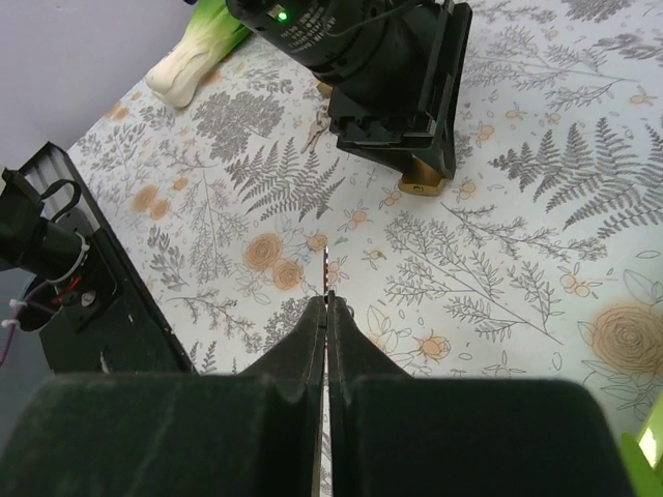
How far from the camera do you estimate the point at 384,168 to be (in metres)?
0.37

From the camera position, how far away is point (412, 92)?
25.1 centimetres

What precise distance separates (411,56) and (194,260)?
28.7 centimetres

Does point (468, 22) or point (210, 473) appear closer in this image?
point (210, 473)

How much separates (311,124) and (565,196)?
0.26 meters

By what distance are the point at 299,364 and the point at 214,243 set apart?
352mm

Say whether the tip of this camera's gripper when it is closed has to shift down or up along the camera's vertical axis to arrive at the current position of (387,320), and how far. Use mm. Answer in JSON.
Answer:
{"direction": "down", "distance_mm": 32}

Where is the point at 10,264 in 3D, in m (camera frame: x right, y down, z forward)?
(-0.333, 0.012, 0.417)

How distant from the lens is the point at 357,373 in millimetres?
81

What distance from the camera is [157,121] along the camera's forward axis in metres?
0.58

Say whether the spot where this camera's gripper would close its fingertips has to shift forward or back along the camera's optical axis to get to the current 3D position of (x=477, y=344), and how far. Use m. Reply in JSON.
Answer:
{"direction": "forward", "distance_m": 0.124}

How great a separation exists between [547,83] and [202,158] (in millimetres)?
373

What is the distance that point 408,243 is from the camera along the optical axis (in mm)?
329

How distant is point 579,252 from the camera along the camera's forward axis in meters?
0.27

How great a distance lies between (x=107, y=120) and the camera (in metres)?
0.64

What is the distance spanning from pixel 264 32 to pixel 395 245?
0.19 meters

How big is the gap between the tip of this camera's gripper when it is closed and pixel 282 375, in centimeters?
7.1

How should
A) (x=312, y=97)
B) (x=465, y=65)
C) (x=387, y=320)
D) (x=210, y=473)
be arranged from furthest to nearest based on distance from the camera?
(x=312, y=97) > (x=465, y=65) > (x=387, y=320) > (x=210, y=473)

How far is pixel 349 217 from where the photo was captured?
0.36 m

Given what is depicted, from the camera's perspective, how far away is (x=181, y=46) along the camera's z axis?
0.54 meters

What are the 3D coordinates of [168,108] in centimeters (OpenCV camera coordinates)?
(-23.5, -20.9, 58.2)

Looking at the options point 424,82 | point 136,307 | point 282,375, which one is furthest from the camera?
point 136,307

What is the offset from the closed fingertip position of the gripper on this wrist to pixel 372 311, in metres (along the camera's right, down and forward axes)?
(0.033, 0.026, 0.166)

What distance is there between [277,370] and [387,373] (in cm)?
2.2

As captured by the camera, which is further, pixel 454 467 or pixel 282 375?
pixel 282 375

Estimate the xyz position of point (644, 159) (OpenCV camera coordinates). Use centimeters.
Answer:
(22.1, -6.6, 28.4)

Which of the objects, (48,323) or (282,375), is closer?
(282,375)
